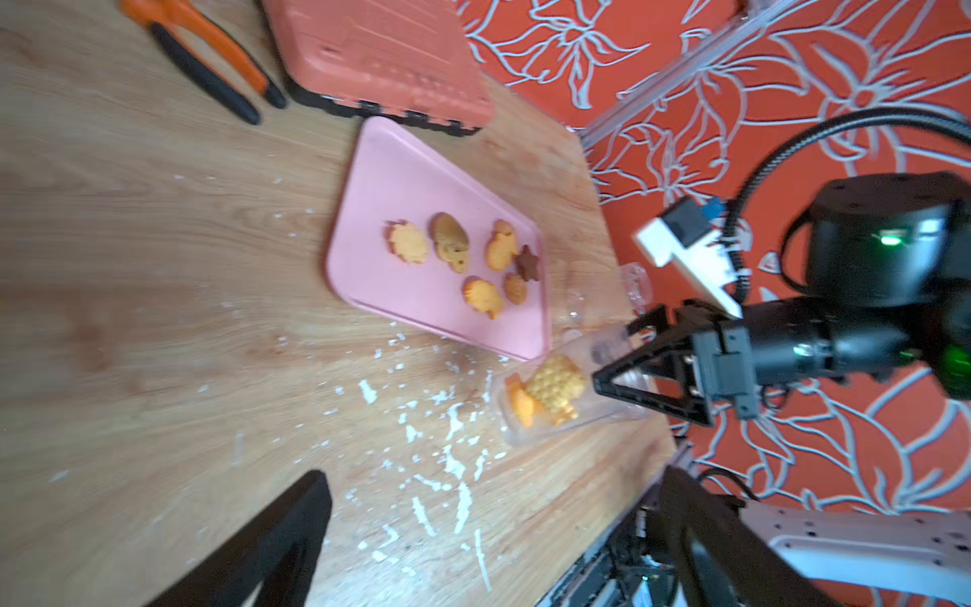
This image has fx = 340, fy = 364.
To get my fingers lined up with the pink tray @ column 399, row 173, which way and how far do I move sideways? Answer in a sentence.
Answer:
With respect to the gripper tips, the lateral displacement of the pink tray @ column 399, row 173 is 0.106 meters left.
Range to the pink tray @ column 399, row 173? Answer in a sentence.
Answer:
The depth of the pink tray @ column 399, row 173 is 0.393 meters.
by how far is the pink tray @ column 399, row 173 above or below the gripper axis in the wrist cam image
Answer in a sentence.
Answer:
To line the gripper up with the pink tray @ column 399, row 173 in its own frame, it must move 0.027 meters up.
